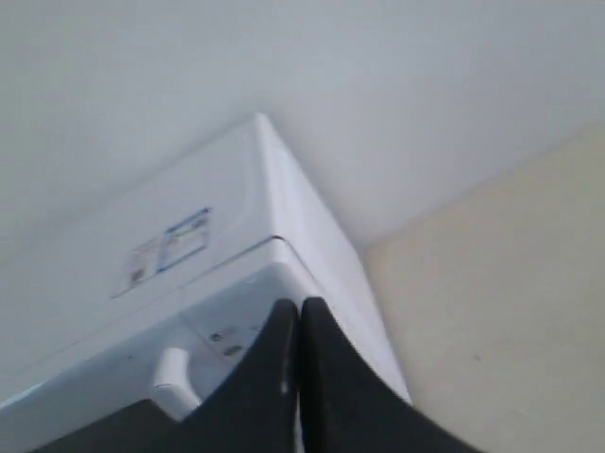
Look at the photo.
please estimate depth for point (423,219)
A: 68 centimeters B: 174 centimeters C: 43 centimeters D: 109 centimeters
A
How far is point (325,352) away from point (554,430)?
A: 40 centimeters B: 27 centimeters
A
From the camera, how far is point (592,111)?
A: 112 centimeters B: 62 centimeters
B
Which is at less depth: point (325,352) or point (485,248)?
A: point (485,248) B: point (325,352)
B
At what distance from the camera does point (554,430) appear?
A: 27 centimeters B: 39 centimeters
B
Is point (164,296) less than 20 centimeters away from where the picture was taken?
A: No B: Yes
A
